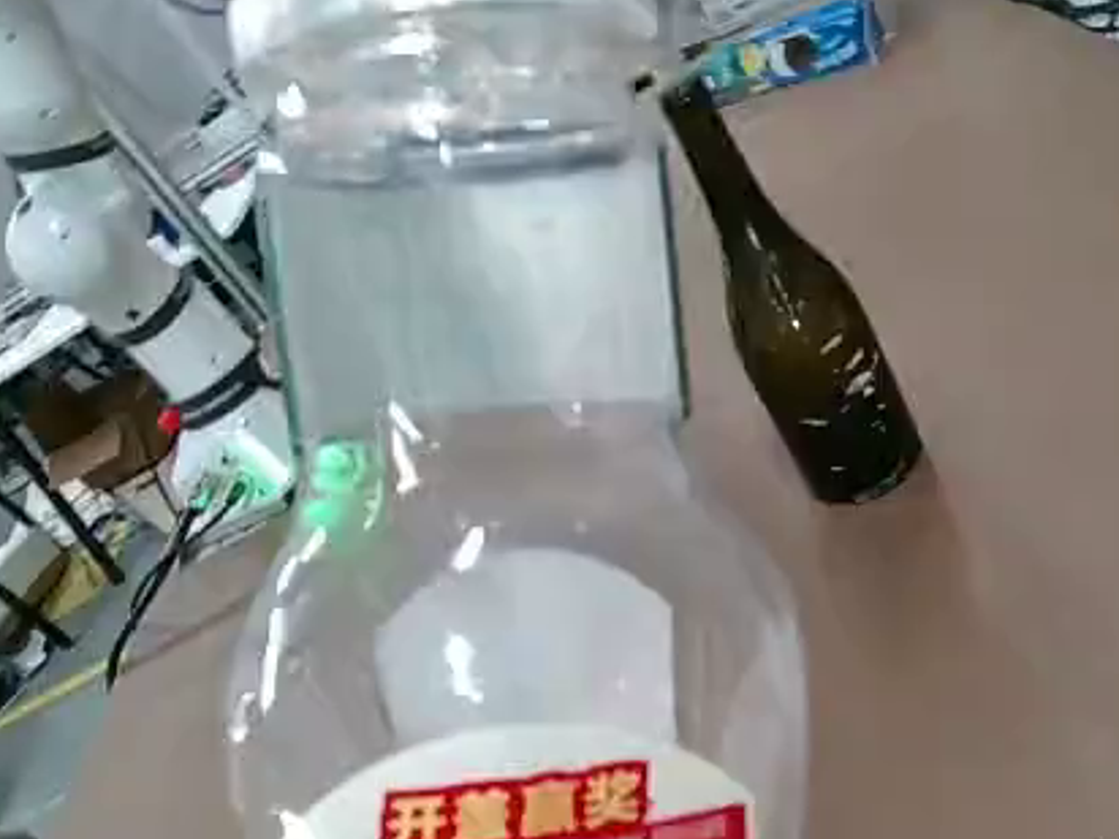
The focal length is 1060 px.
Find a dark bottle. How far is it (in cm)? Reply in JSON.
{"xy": [818, 373], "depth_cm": 66.3}
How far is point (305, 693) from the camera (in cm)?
10.0
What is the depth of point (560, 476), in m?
0.11
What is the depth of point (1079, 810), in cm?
49.1
